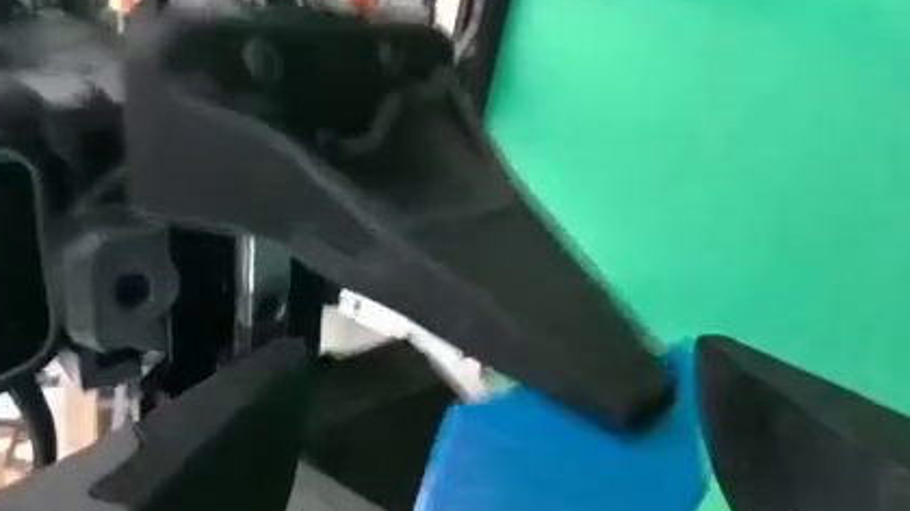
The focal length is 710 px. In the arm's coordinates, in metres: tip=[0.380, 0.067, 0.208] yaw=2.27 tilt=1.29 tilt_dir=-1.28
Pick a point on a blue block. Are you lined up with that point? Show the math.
Blue block: at (551, 486)
Where the gripper would land if lowered vertically: right of the image
Offset right in the image ≈ 0.029 m, after correcting for the viewing angle (in raw pixels, the point is left of the landing spot)
Offset up in the image ≈ -0.010 m
Image right, in the arm's axes = (cos(yaw), sin(yaw)) = (cos(2.27), sin(2.27)) = (-0.644, 0.765)
Image up, in the arm's axes = (-sin(yaw), cos(yaw)) = (-0.765, -0.644)
Move = offset right × image right + offset up × image up = 0.029 × (-0.644, 0.765) + (-0.010) × (-0.765, -0.644) = (-0.011, 0.029) m
New position = tip + move = (0.380, 0.067) + (-0.011, 0.029) = (0.369, 0.096) m
Length of the move = √((-0.011)² + 0.029²) = 0.031 m
Lined up (within 0.02 m)? 0.031 ≥ 0.02, so no
